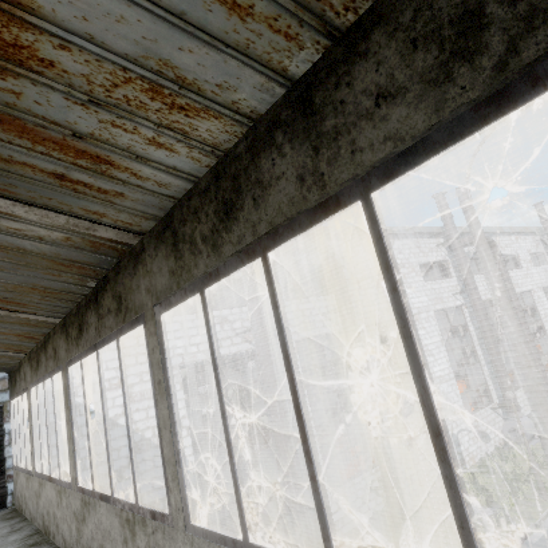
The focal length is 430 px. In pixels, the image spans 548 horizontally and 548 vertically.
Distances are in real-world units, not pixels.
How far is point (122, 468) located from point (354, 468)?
11.2m

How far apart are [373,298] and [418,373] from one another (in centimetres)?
1813

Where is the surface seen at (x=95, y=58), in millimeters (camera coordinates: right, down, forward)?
(-769, -944, 1816)

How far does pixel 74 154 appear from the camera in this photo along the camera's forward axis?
97.9 inches

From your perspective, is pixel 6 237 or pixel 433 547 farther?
pixel 433 547

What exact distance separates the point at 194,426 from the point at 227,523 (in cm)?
1595

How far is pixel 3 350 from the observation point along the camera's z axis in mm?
8211

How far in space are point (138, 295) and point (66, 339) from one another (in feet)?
9.05

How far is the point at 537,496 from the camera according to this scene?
1507 centimetres

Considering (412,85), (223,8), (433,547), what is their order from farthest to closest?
(433,547), (223,8), (412,85)

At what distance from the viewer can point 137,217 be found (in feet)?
10.5

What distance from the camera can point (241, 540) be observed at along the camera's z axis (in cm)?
250

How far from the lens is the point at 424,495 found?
17.5 m

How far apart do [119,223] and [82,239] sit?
507 mm

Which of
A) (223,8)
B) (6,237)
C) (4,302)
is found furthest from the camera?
(4,302)

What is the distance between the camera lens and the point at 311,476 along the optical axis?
1978mm

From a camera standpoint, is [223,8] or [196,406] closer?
[223,8]

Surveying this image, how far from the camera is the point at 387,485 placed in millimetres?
15291

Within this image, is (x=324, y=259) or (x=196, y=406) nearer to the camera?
(x=324, y=259)

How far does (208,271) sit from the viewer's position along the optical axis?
267cm

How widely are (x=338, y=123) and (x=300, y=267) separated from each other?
15.6 metres

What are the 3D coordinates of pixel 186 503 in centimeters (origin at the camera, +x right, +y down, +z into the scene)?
(-57, 150, 305)

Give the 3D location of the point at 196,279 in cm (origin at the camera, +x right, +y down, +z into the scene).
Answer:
(-49, 2, 281)
